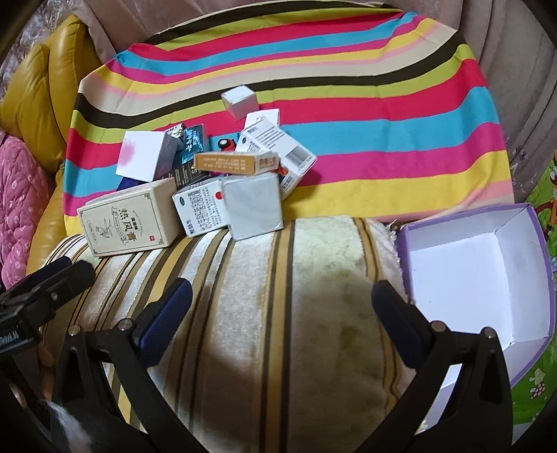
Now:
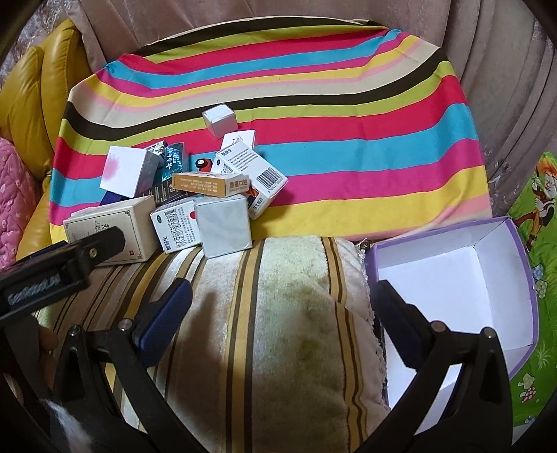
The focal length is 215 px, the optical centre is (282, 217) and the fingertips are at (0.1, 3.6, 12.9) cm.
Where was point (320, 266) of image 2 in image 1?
[355, 246]
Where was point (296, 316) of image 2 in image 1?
[335, 300]
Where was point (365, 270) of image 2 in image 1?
[396, 253]
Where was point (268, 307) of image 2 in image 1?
[305, 291]
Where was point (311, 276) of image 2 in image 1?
[347, 258]
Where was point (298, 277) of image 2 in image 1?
[335, 259]
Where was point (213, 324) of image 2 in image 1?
[246, 311]
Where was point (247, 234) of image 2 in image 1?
[278, 214]
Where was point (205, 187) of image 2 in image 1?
[231, 165]
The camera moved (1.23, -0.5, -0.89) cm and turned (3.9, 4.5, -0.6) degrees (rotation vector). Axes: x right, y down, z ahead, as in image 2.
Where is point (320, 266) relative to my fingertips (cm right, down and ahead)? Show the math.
In image 1: (355, 246)
Lens distortion: too large to triangulate
Depth ≈ 15.9 cm
Right of the camera = (x - centre x) · depth / focal length = (320 - 282) · 15.9 / 215 = 2.8 cm
Down from the camera = (y - centre y) · depth / focal length = (266 - 217) · 15.9 / 215 = 3.6 cm
From the fingertips = (right, down, depth) - fingertips = (2.8, 3.6, 15.9) - (0.1, 3.6, 12.9) = (2.7, 0.0, 3.0) cm
Is that point where the fingertips would close? no
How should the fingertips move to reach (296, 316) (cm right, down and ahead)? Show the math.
In image 1: (335, 300)
Lens distortion: too large to triangulate
Depth ≈ 11.9 cm
Right of the camera ≈ 0.9 cm
Down from the camera ≈ 5.9 cm
From the fingertips = (right, down, depth) - fingertips = (0.9, 5.9, 11.9) - (0.1, 3.6, 12.9) = (0.8, 2.3, -1.0) cm
Is that point where the fingertips would close? no
